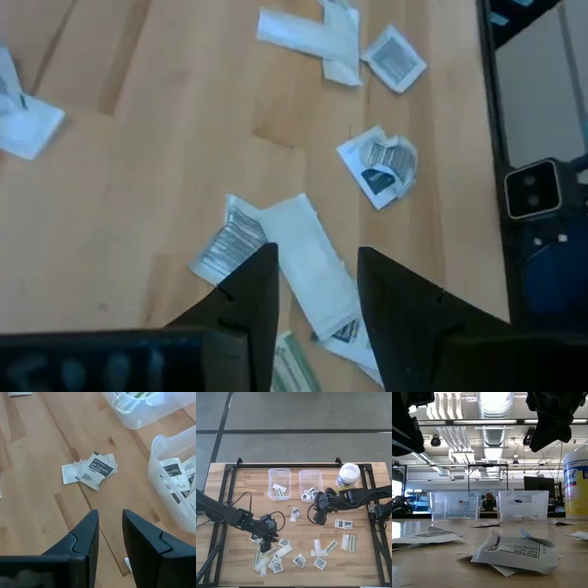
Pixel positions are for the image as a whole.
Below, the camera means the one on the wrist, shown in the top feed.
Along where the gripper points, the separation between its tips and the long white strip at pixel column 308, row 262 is 4.3 inches.
